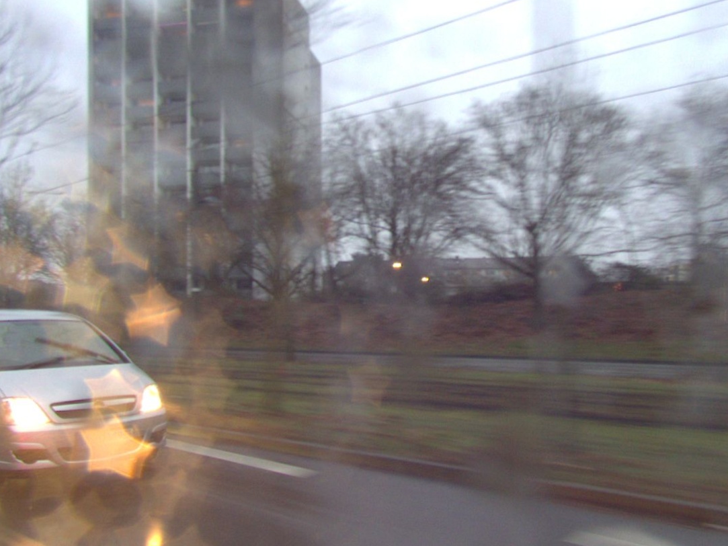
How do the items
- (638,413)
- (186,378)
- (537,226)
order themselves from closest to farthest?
(638,413), (186,378), (537,226)

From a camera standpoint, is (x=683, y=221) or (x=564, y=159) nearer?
(x=564, y=159)

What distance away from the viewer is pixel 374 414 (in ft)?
31.9

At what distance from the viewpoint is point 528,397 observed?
37.3 feet

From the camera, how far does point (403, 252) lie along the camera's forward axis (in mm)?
38882

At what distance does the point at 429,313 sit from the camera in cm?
3501

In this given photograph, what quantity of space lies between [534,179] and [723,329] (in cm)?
902

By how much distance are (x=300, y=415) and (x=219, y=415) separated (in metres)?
1.22

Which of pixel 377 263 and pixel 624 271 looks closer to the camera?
pixel 624 271

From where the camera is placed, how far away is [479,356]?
2742 cm

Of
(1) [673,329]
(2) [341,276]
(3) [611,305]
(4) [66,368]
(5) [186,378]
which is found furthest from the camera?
(2) [341,276]

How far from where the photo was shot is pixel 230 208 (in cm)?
4876

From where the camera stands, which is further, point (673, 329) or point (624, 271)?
point (624, 271)

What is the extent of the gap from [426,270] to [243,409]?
28.7 meters

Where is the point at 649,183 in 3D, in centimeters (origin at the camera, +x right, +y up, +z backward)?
(1247, 378, -2902)

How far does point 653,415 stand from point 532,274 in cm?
2134

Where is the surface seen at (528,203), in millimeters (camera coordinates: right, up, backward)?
(7512, 3074, -30395)

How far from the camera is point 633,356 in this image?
24508 millimetres

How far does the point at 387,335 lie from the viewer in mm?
33597

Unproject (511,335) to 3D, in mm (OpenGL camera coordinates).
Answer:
(6611, -2730, -29603)

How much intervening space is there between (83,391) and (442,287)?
3066 cm

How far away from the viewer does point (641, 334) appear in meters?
26.2

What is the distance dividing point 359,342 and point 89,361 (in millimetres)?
26458
